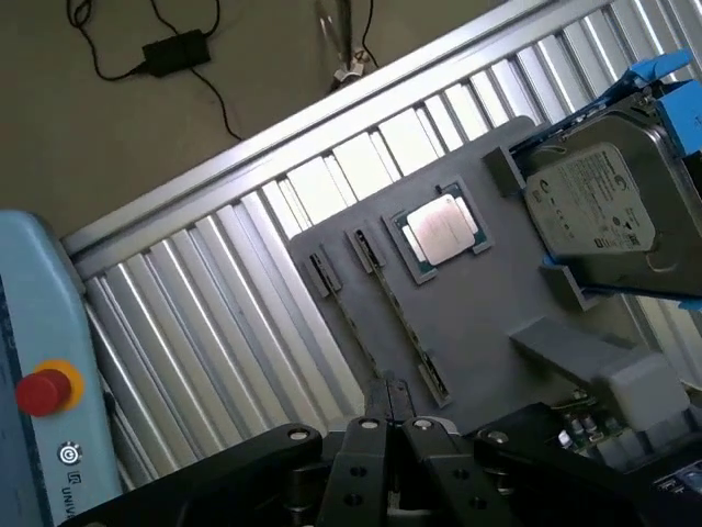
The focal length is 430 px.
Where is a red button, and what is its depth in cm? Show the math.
Position in the image: (42, 390)
Opposite edges: (36, 372), (50, 412)
Size in the image = √((50 − 36)² + (412 − 372)²) = 42 px
Physical size ≈ 2.8 cm
Depth = focal length × physical size / size in the image = 430 × 2.8 / 42 = 28.7 cm
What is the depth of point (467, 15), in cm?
115.2
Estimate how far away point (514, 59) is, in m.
0.331
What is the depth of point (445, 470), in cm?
8.6
